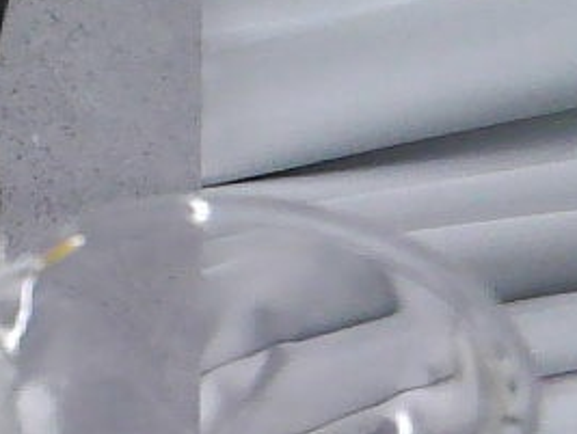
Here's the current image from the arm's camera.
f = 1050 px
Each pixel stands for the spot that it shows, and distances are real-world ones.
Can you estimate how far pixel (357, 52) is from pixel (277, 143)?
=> 0.073m
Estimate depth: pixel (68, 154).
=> 0.500m
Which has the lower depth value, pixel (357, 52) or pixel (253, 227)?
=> Pixel (253, 227)
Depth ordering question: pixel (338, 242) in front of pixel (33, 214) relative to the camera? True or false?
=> True
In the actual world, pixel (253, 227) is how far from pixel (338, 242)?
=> 0.017m
